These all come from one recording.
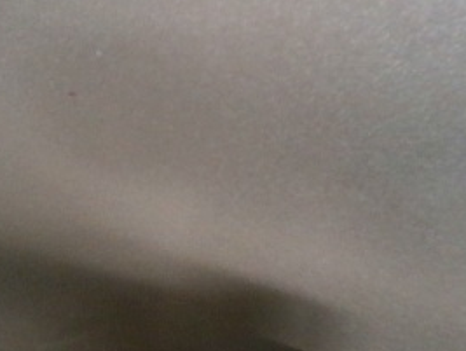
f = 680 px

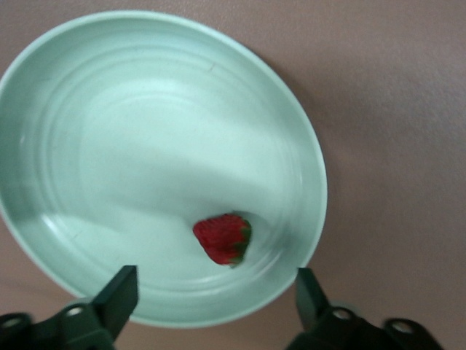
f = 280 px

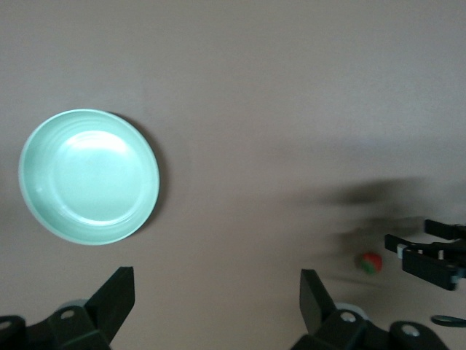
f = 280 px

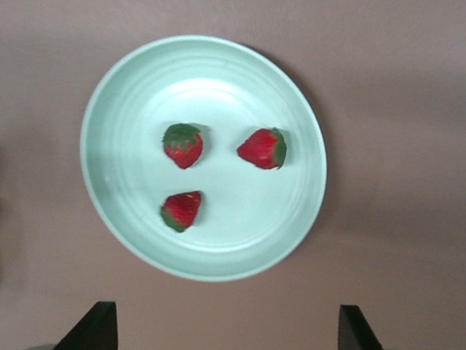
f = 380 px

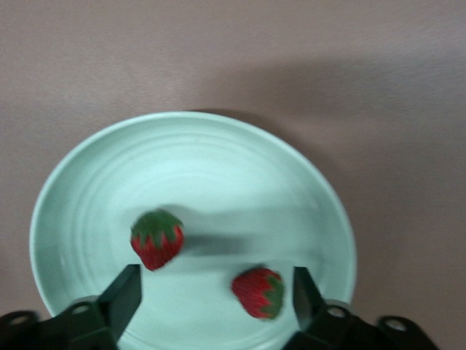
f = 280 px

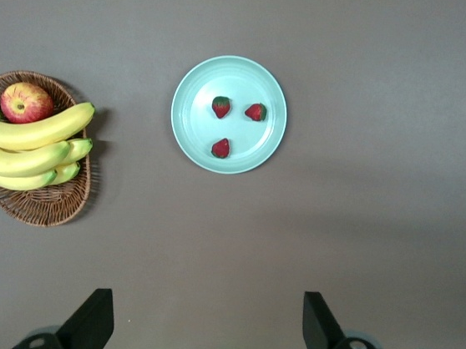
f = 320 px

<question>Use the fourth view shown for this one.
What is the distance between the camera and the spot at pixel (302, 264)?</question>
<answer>Around 13.0 inches</answer>
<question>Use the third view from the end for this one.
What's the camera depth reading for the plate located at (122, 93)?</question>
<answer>Around 12.0 inches</answer>
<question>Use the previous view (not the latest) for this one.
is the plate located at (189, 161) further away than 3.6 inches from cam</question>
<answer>Yep</answer>
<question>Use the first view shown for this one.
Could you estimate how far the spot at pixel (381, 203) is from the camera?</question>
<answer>Around 5.6 inches</answer>
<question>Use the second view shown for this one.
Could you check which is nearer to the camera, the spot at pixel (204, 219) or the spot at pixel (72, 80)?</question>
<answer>The spot at pixel (72, 80)</answer>
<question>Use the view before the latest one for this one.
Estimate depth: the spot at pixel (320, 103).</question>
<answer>Around 6.5 inches</answer>
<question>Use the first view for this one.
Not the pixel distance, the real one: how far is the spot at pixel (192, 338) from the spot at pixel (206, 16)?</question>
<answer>Around 2.8 inches</answer>
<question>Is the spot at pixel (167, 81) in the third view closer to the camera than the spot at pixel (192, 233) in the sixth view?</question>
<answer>Yep</answer>
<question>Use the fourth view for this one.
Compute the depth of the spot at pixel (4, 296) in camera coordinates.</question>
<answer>Around 16.5 inches</answer>
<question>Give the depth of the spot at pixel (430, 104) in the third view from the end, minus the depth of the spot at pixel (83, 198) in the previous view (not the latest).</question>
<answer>3.8 inches</answer>
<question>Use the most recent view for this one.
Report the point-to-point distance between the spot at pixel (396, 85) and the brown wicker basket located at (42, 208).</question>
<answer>Around 27.0 inches</answer>
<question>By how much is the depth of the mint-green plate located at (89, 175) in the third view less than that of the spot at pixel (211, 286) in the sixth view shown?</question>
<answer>8.6 inches</answer>
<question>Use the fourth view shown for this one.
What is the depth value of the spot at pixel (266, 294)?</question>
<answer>Around 13.7 inches</answer>
